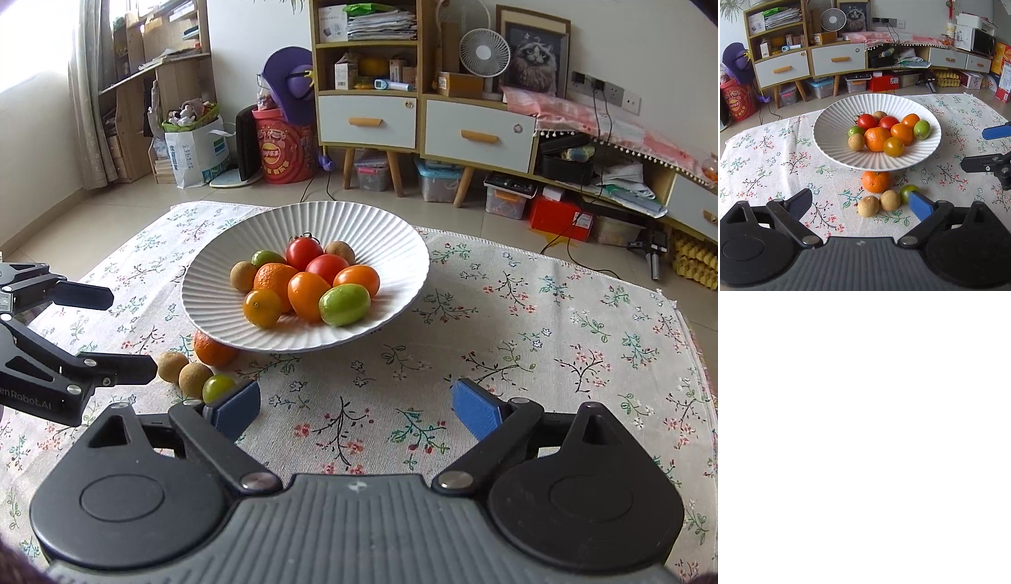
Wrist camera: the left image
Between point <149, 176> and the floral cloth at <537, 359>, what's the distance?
91.3 inches.
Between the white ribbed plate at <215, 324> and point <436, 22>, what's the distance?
47.3 inches.
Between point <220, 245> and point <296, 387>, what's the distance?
6.7 inches.
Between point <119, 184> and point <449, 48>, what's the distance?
83.6 inches.
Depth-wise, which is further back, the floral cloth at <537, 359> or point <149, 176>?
Point <149, 176>.
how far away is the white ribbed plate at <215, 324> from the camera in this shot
8.9 inches.
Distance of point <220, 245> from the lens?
12.2 inches.
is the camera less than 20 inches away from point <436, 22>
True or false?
False.
